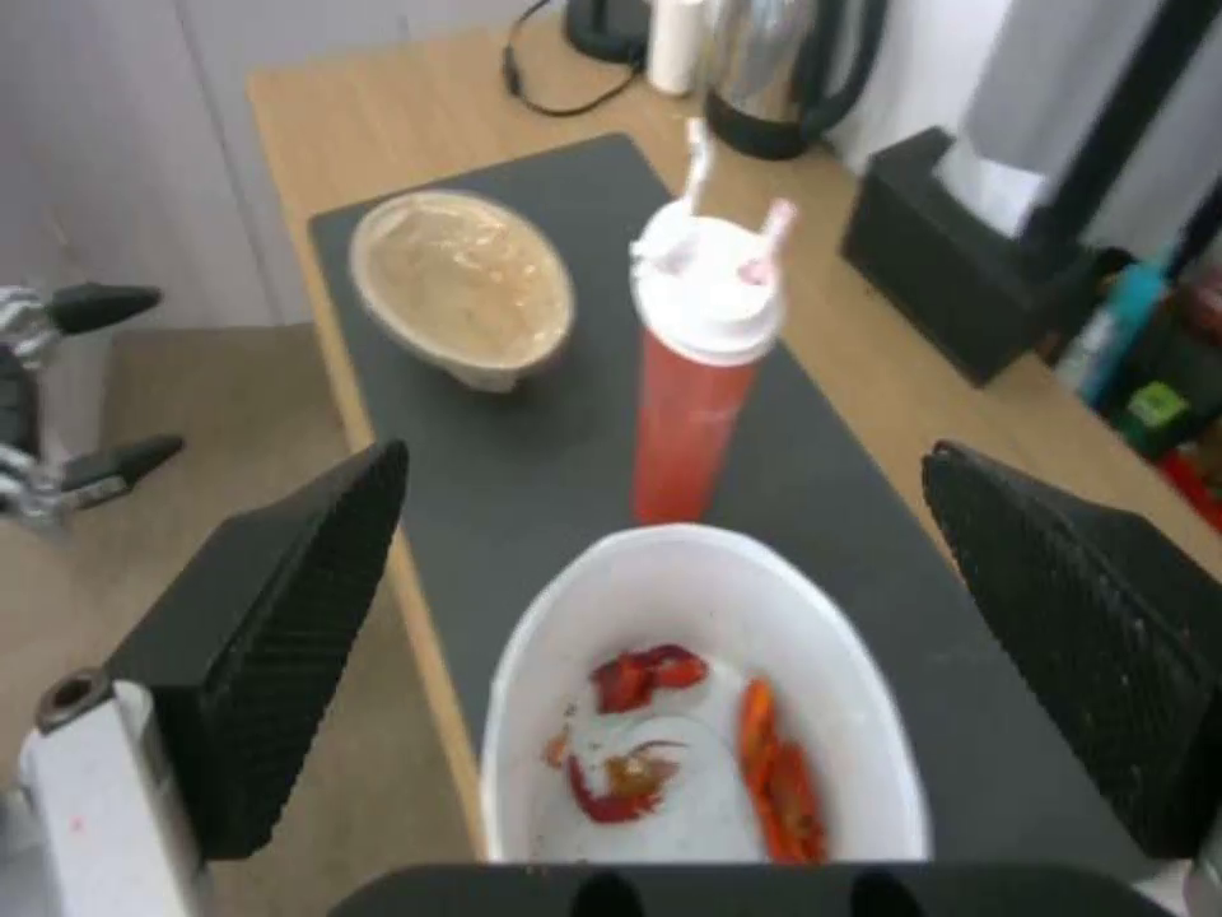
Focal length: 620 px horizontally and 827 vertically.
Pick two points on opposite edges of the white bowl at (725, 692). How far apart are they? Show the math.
Actual size ≈ 23.0 cm
Edges: (491, 694), (888, 692)
Size in pixels = √((888 − 491)² + (694 − 692)²) = 397 px
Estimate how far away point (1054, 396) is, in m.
0.644
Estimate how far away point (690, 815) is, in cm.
40.1
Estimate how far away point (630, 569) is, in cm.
39.8
